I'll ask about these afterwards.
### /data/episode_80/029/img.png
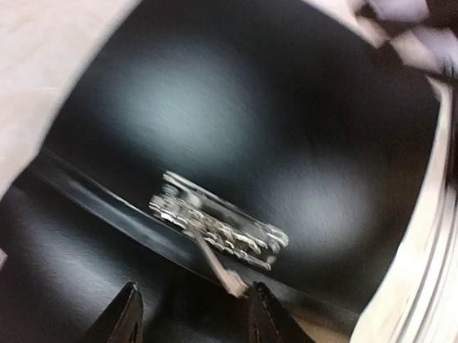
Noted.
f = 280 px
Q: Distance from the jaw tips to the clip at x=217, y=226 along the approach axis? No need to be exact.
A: 99 millimetres
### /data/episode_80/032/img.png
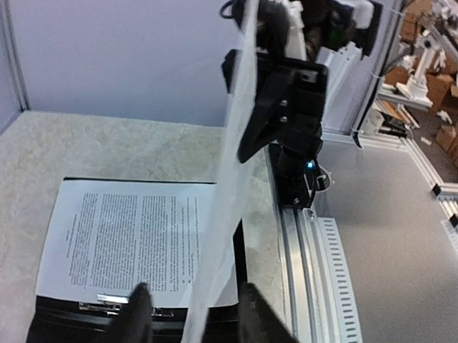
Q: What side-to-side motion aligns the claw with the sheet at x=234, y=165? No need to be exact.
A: right: 30 millimetres
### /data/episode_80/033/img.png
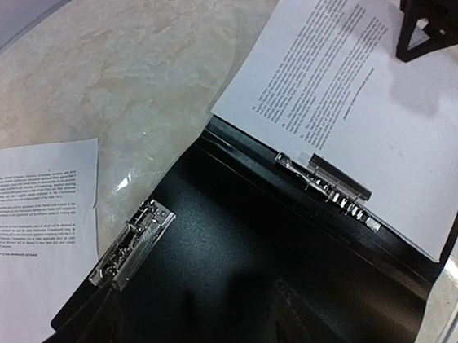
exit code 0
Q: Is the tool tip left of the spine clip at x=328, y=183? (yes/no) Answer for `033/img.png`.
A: yes
